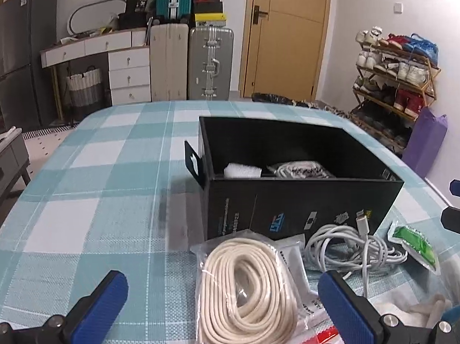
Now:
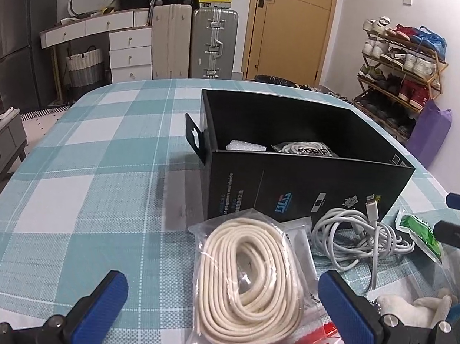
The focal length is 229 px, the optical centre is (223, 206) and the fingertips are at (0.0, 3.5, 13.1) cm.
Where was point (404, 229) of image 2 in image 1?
[397, 240]
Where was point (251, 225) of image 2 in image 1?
[247, 244]
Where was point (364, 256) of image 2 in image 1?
[357, 268]
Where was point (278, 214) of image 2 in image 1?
[273, 233]
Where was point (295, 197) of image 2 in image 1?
[288, 217]
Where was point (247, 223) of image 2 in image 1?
[243, 243]
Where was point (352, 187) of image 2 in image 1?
[342, 204]
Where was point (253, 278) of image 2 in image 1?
[250, 292]
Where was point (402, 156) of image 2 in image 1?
[391, 171]
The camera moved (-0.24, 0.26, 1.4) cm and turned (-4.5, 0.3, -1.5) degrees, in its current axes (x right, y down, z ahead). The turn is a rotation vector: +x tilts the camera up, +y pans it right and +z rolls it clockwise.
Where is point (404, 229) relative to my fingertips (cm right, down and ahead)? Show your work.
Same point in image 1: (397, 240)
Lens distortion: too large to triangulate
Depth ≈ 17.4 cm
Right of the camera ≈ 18.1 cm
Down from the camera ≈ 2.4 cm
From the fingertips = (right, down, depth) - fingertips = (18.1, 2.4, 17.4) - (0.0, 3.5, 13.1) = (18.1, -1.1, 4.3) cm
Would the fingertips close on that exact spot? no
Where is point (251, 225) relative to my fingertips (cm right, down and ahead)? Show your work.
Same point in image 1: (247, 244)
Lens distortion: small
Corrected for the turn = (247, 244) rotated by (4.5, -0.3, 1.5) degrees = (245, 226)
Shift in x = 245 - 251 = -6 px, too small to triangulate
Depth ≈ 14.0 cm
Right of the camera = (x - centre x) · depth / focal length = (251 - 223) · 14.0 / 229 = 1.7 cm
Down from the camera = (y - centre y) · depth / focal length = (225 - 206) · 14.0 / 229 = 1.2 cm
From the fingertips = (right, down, depth) - fingertips = (1.7, 1.2, 14.0) - (0.0, 3.5, 13.1) = (1.7, -2.3, 0.9) cm
Would the fingertips close on that exact spot? no
